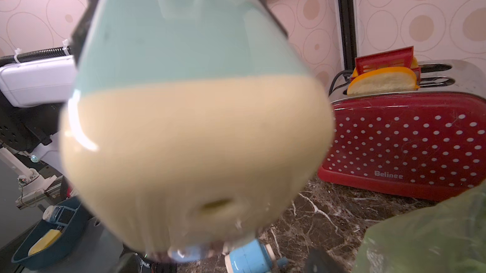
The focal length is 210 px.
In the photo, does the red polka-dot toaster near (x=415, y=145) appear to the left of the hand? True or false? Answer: false
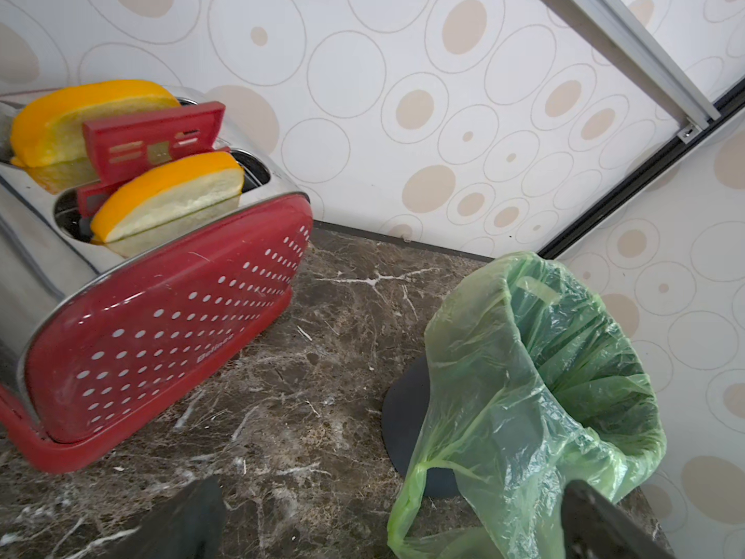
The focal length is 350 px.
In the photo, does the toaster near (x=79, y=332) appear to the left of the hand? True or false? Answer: true
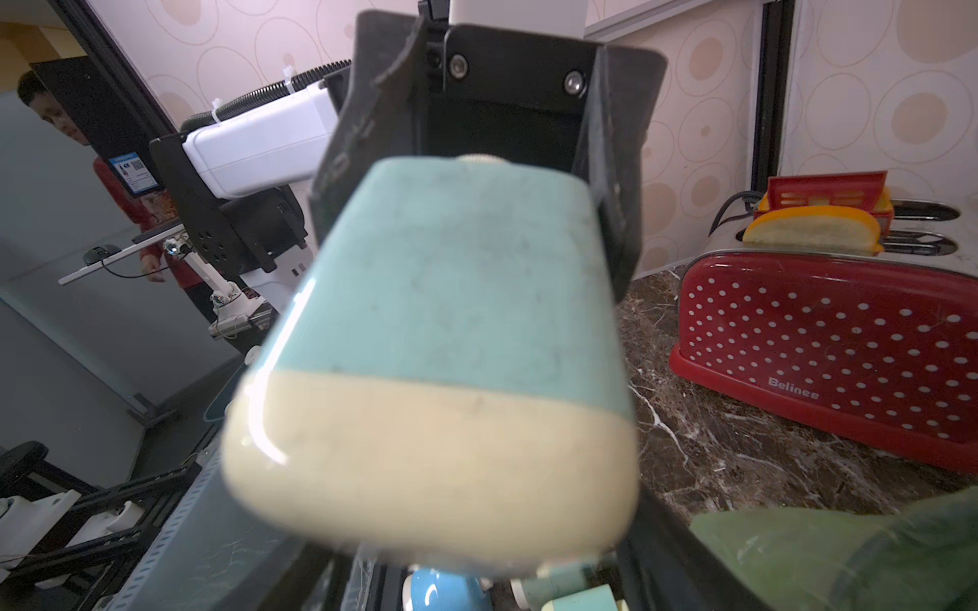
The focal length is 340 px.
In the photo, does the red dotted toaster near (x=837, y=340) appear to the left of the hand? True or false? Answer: false
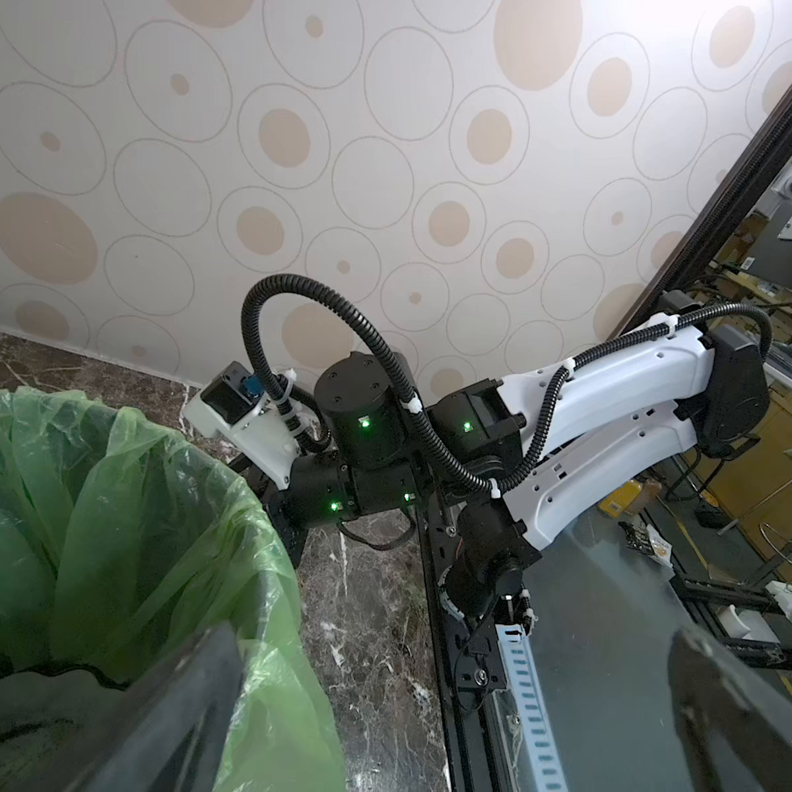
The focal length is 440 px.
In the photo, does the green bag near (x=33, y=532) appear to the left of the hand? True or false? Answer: true
